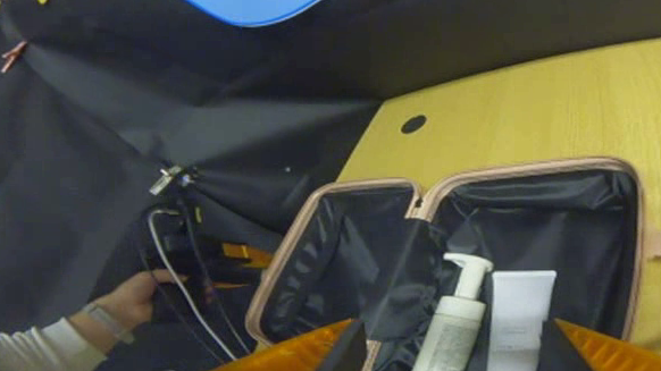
[request] Looking from the camera, how much further away is the spot at (x=325, y=158) than the spot at (x=345, y=13)?
[reply] 0.294m more distance.
